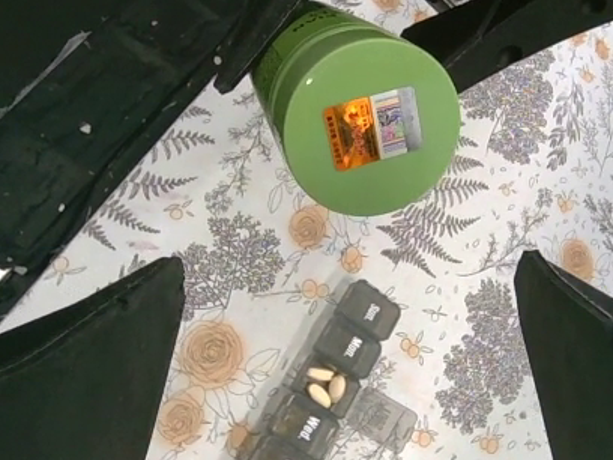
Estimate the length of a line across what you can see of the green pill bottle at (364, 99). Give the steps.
True size ≈ 4.6 cm
Edge pixels: (300, 186), (407, 42)
Apparent size = √((407 − 300)² + (186 − 42)²) = 179 px
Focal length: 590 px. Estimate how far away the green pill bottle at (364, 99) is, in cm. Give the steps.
Depth = focal length × true size / apparent size = 590 × 4.6 / 179 = 15.2 cm
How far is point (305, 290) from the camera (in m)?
0.404
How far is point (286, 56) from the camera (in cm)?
17.0
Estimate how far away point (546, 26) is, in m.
0.195
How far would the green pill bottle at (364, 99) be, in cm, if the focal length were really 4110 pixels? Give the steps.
Depth = focal length × true size / apparent size = 4110 × 4.6 / 179 = 105.6 cm
